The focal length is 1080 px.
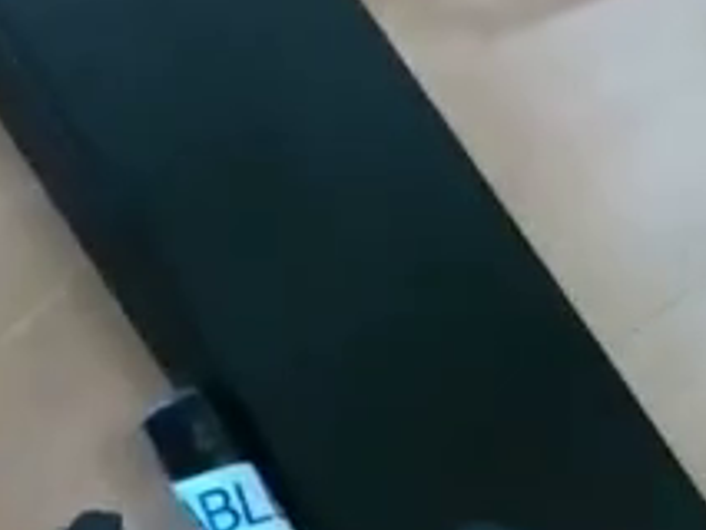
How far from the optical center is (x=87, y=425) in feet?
0.324

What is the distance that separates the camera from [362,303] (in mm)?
115

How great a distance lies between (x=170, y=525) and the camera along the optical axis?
0.099 meters

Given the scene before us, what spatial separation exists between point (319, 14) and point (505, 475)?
56mm

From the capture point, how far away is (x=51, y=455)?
0.315ft

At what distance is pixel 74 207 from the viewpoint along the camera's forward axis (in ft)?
0.350

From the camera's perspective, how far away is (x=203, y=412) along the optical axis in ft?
0.329

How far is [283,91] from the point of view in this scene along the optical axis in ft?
0.396

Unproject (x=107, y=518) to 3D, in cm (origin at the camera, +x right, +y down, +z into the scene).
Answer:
(-2.3, 2.4, 9.8)

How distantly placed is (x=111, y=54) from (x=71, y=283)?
25 millimetres

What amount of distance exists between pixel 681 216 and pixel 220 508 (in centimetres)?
8.3

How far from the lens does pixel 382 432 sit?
0.358 ft

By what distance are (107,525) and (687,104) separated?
4.22 inches

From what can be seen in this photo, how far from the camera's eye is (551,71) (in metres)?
0.152

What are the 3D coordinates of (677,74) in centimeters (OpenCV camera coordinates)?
(4.5, -2.7, 16.7)

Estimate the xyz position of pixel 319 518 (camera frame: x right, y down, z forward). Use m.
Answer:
(-0.003, 0.024, 0.102)
